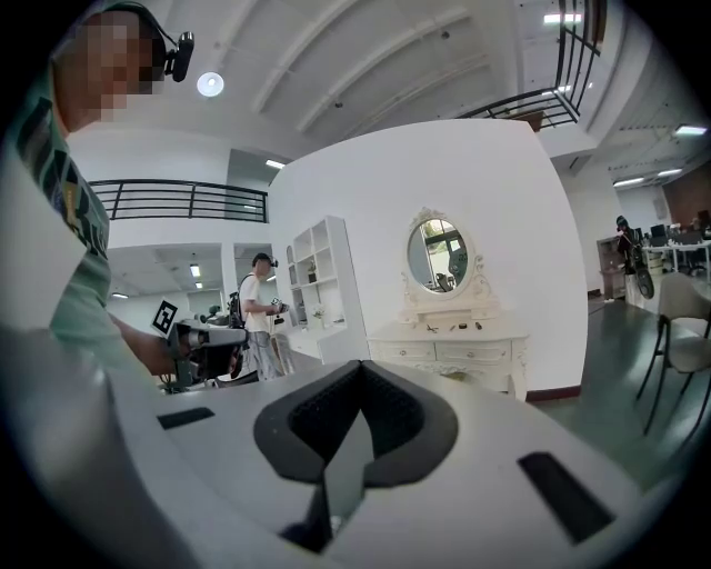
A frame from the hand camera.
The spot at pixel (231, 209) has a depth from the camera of 281.6 cm.
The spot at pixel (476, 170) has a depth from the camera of 90.1 cm.
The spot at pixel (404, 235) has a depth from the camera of 132.6 cm.
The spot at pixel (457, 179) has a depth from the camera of 99.7 cm.
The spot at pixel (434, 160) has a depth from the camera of 107.1 cm.
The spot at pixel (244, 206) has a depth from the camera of 295.1 cm.
